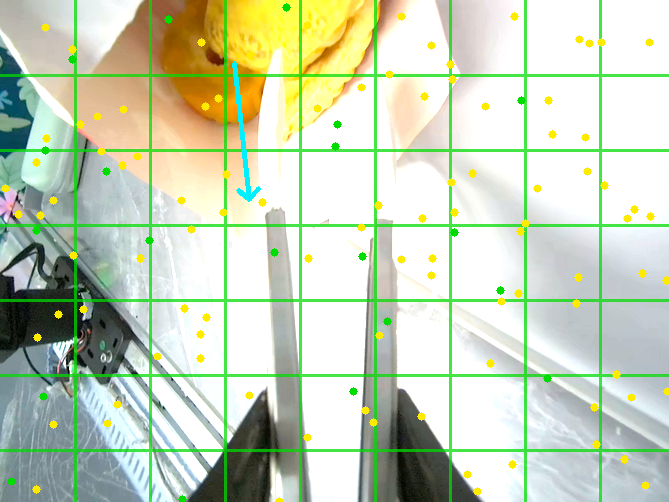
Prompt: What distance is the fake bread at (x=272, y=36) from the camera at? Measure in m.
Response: 0.172 metres

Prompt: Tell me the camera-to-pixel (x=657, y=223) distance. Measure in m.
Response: 0.160 metres

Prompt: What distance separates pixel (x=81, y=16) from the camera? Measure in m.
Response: 0.115 metres

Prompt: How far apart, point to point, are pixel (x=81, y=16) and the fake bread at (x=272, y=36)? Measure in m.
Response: 0.095 metres

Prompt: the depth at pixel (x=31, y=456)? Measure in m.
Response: 0.395 metres

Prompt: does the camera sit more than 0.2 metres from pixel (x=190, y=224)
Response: yes

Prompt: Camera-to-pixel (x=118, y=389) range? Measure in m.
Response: 0.338 metres

